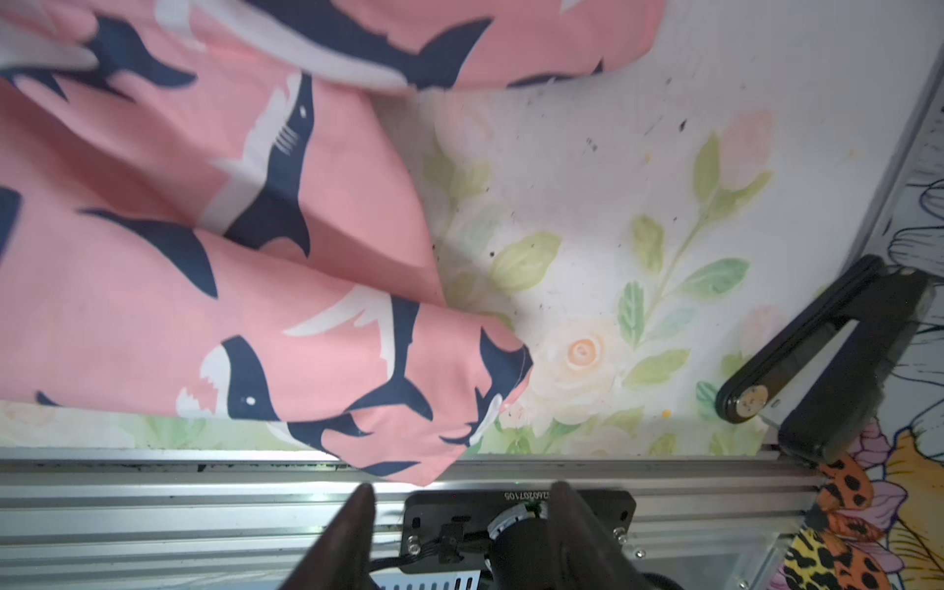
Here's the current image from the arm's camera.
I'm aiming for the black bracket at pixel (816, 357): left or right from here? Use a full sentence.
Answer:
Relative to the gripper, the black bracket at pixel (816, 357) is on the right.
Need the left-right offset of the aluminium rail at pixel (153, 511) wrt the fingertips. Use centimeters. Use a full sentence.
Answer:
To line the gripper up with the aluminium rail at pixel (153, 511), it needs to move 21 cm left.
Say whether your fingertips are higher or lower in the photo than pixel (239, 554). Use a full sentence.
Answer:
The fingertips are higher in the photo.
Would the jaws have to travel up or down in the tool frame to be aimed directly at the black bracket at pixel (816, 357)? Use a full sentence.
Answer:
For pointing at the black bracket at pixel (816, 357), the required vertical shift in the end effector's frame is down.
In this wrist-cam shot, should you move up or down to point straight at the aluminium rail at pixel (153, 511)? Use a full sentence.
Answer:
Pointing the TCP at the aluminium rail at pixel (153, 511) means moving it in the image down.
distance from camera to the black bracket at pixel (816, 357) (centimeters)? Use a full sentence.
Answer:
From where the picture was taken, the black bracket at pixel (816, 357) is about 26 cm away.
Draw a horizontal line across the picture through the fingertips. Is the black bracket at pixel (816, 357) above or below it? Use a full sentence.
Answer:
The black bracket at pixel (816, 357) appears above the fingertips in the picture.
